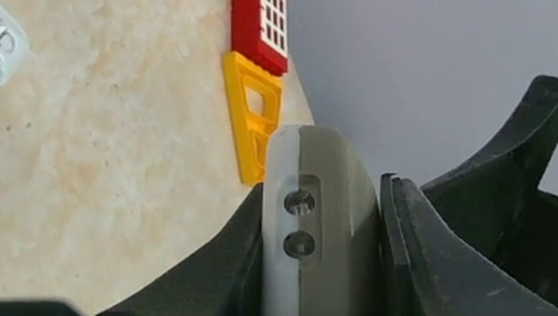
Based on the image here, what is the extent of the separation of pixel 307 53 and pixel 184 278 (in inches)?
30.46

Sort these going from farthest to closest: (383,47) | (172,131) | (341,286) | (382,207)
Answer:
(383,47) → (172,131) → (382,207) → (341,286)

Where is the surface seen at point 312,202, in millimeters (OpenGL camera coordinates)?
(6, -8, -115)

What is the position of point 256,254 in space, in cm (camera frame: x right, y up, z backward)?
(-0.3, -1.5, -10.6)

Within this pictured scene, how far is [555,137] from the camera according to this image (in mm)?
278

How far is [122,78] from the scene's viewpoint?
0.513 metres

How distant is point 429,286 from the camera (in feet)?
0.300

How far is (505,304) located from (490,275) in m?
0.011

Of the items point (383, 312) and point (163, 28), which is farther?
point (163, 28)

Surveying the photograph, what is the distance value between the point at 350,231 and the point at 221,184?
505 millimetres

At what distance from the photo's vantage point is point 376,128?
0.868m

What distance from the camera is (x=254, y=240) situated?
111mm

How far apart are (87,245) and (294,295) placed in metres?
0.375

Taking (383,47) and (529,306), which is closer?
(529,306)

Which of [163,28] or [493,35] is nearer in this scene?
[163,28]

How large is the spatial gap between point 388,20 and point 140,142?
0.395m

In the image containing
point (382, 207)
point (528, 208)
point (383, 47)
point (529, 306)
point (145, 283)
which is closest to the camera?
point (529, 306)

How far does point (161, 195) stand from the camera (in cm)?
53.5

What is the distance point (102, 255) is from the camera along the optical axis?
469 millimetres

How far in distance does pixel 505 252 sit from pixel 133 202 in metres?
0.311

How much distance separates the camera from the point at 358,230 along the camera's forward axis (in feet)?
0.379

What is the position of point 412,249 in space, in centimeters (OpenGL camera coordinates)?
(2.2, -1.5, -10.7)

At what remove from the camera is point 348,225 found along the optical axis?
11.2 centimetres
